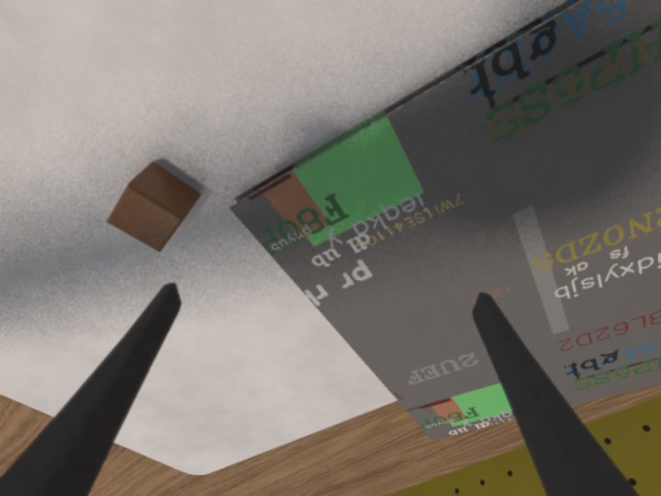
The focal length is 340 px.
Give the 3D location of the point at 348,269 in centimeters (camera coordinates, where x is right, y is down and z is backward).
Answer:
(0.9, 1.1, -17.3)

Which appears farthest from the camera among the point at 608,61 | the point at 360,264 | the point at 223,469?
the point at 223,469

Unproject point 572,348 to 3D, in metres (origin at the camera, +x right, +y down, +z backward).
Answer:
(0.145, 0.060, -0.206)

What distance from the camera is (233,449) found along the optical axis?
312 millimetres

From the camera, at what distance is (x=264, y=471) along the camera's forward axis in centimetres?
34.2

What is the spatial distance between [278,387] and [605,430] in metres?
0.397

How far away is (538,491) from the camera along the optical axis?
410 millimetres

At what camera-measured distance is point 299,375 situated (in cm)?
24.3

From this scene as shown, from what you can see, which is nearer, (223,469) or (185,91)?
(185,91)

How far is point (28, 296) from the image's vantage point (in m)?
0.202

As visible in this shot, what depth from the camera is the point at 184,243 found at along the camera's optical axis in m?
0.178

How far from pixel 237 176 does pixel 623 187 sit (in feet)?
0.544

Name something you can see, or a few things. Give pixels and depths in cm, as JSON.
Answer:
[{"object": "book", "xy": [494, 216], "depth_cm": 15.4}, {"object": "block", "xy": [153, 206], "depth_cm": 13.8}]

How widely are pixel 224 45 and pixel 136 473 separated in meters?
0.408

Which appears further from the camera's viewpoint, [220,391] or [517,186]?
[220,391]

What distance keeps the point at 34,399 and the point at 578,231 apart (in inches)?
15.01

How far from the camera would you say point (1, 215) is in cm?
16.9

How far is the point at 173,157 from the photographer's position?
15.1cm
